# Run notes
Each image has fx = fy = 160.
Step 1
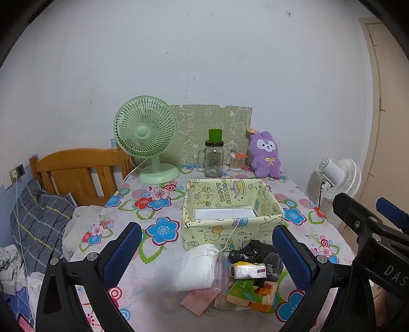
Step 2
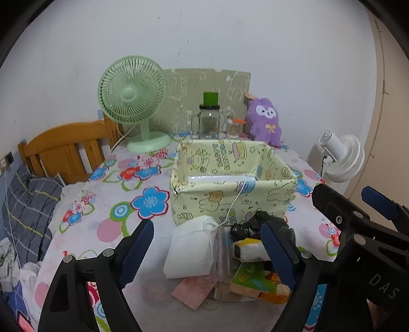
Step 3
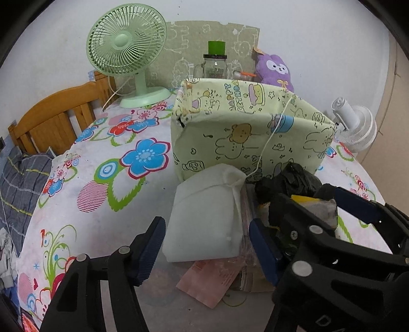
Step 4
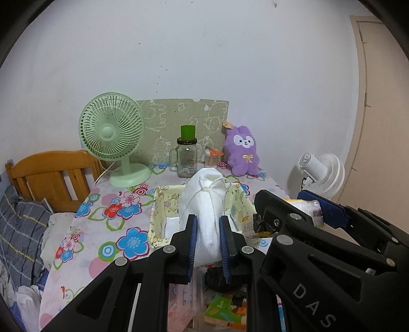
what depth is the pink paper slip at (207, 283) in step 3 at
11.4 centimeters

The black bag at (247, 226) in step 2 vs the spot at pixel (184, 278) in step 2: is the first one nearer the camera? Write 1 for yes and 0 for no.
0

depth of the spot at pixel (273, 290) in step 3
10.6 centimeters

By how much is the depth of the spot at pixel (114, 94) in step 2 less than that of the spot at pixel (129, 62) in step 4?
10.0 centimeters

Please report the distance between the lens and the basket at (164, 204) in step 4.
35.0 centimeters

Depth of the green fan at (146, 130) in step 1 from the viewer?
44.3 centimeters

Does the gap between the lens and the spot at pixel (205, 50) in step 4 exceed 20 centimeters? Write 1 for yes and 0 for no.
1

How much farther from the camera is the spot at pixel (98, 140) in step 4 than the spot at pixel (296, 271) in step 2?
30.4 centimeters

